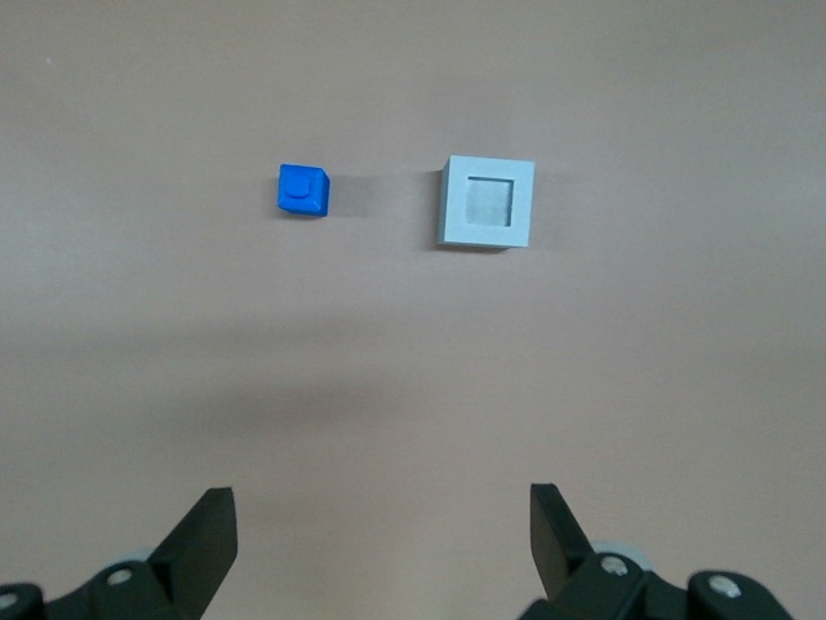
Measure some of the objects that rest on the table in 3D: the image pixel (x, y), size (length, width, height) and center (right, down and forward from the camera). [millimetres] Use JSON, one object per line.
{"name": "blue cube", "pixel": [303, 190], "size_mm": [48, 48, 79], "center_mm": [-118, -129, 552]}

